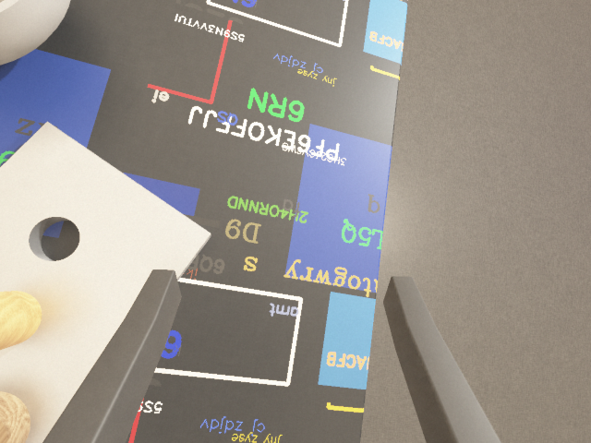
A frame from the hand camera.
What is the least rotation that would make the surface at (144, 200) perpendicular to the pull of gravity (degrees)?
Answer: 0°.
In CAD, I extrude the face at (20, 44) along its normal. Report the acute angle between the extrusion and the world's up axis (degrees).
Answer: 74°.
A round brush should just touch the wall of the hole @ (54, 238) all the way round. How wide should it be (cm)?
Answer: 3 centimeters.
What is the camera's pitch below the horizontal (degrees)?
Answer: 73°.
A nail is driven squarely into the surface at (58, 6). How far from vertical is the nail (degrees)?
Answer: 77°.
